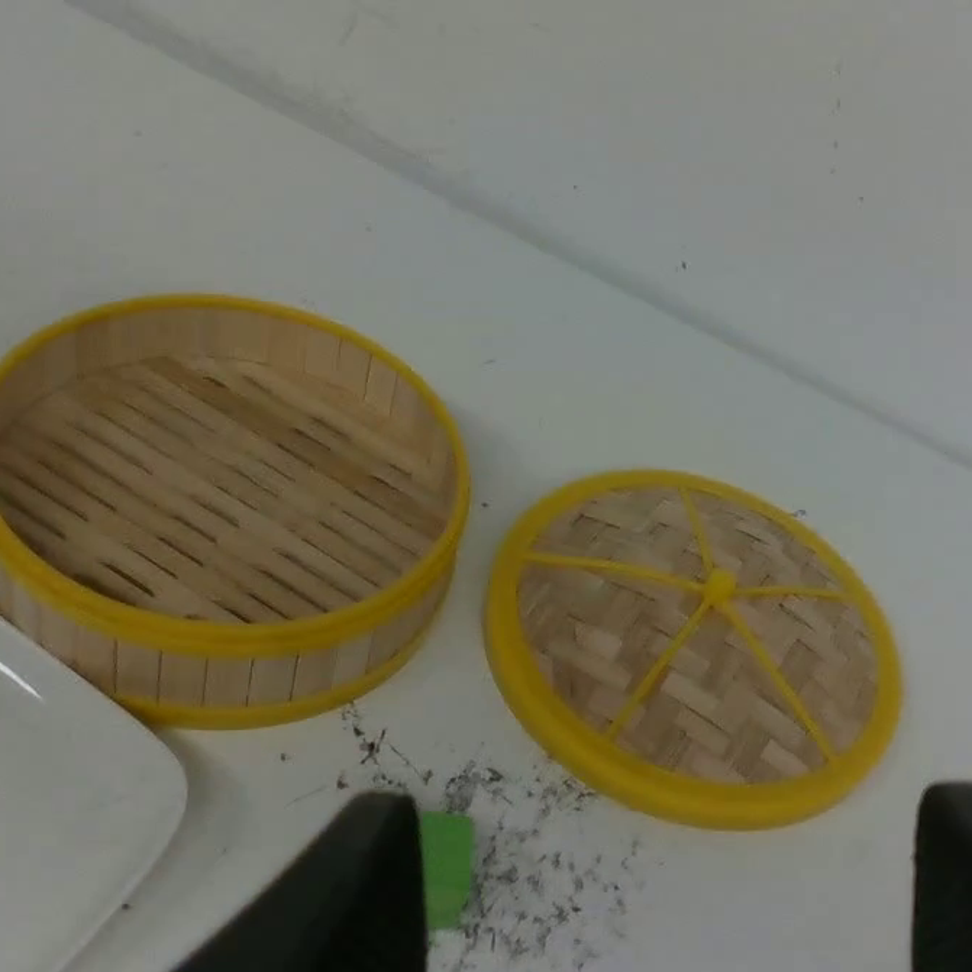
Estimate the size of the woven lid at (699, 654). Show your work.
True size ≈ 21.1 cm
Opposite edges: (501, 550), (882, 750)
Size in pixels = √((882 − 501)² + (750 − 550)²) = 430 px
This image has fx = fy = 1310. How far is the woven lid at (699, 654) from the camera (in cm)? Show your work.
Depth = focal length × true size ÷ size in pixels = 1310 × 21.1 ÷ 430 = 64.3 cm
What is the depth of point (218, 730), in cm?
57.5
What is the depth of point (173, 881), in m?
0.522
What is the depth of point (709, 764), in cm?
60.2
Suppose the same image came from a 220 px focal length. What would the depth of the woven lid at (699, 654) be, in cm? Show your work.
Depth = focal length × true size ÷ size in pixels = 220 × 21.1 ÷ 430 = 10.8 cm
